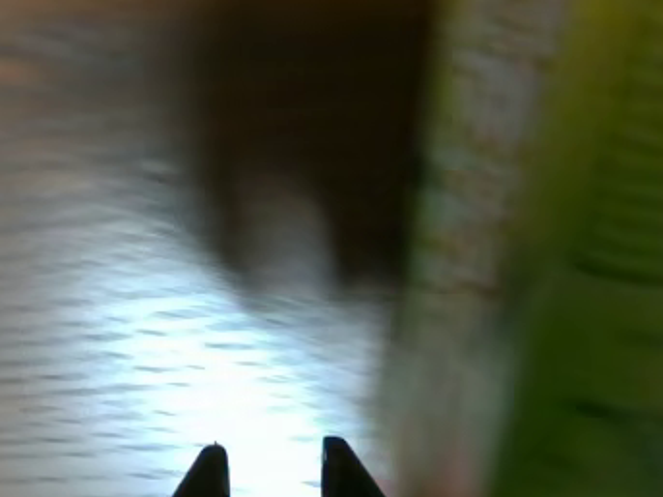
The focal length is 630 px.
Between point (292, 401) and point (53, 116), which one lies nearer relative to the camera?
point (53, 116)

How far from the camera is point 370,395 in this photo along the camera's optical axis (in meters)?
0.125

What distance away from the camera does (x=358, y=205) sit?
11.3cm

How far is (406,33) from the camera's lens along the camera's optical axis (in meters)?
0.104

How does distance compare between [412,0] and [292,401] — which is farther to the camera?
[292,401]

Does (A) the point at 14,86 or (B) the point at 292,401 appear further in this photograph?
(B) the point at 292,401

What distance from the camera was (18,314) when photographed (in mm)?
114

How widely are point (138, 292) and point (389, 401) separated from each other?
0.054 metres

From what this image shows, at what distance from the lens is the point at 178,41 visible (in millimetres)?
101

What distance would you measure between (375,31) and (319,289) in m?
0.046

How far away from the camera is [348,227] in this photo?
0.374ft

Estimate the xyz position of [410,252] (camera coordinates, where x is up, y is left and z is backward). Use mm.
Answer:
(-1, -14, -116)

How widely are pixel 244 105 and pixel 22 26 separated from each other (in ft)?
0.126

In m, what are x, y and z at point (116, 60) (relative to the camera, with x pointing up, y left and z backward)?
(0.031, 0.036, -0.101)

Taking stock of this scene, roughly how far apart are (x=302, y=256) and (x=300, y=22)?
0.040m

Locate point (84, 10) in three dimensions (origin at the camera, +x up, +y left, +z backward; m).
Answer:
(0.039, 0.040, -0.098)

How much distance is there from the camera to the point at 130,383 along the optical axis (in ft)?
0.396

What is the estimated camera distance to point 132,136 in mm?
106

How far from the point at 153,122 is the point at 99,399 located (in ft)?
0.186

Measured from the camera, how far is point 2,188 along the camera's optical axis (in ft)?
0.349

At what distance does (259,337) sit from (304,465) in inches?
1.22
